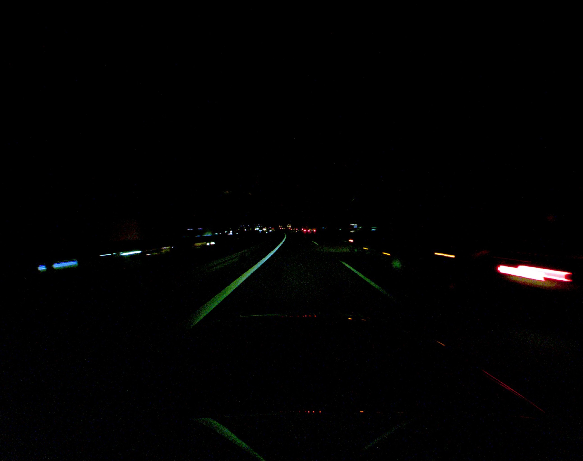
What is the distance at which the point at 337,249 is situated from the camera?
16.5 meters

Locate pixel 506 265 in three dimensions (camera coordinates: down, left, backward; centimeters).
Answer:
(49, -293, -304)

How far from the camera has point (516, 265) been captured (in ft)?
9.55

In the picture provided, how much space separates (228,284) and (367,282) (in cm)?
392

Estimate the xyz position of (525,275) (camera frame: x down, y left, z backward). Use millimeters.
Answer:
(606, -3065, -2901)

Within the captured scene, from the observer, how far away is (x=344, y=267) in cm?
862

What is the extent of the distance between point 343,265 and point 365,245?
4.24 feet

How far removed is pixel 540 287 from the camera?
2924 mm

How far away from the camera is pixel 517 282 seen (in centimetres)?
290

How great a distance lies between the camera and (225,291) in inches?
221

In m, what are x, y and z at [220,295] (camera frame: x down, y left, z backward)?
(1.56, 1.78, -5.19)

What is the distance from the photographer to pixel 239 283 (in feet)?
21.2

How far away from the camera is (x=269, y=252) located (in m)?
15.1

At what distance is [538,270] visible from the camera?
269 centimetres
